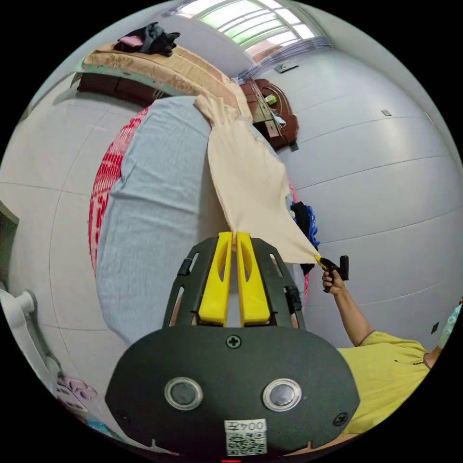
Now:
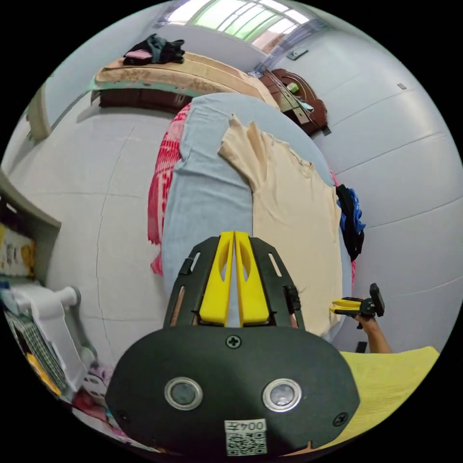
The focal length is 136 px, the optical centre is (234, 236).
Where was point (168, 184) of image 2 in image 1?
[103, 210]
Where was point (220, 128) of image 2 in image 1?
[175, 139]
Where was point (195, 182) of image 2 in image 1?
[133, 207]
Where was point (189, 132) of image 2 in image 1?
[138, 143]
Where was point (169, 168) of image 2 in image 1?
[106, 189]
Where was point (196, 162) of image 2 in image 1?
[137, 182]
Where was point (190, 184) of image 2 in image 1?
[127, 210]
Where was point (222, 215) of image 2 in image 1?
[160, 245]
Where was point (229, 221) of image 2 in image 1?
[169, 251]
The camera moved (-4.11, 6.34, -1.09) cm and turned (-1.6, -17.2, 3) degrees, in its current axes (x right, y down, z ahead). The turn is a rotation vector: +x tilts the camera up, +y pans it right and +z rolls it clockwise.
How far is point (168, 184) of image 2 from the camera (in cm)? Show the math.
Same point in image 1: (103, 210)
Lens distortion: too large to triangulate
Depth by eye: about 24.9 cm
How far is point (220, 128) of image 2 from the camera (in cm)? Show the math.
Same point in image 1: (175, 139)
Lens distortion: too large to triangulate
Depth by eye: about 35.9 cm
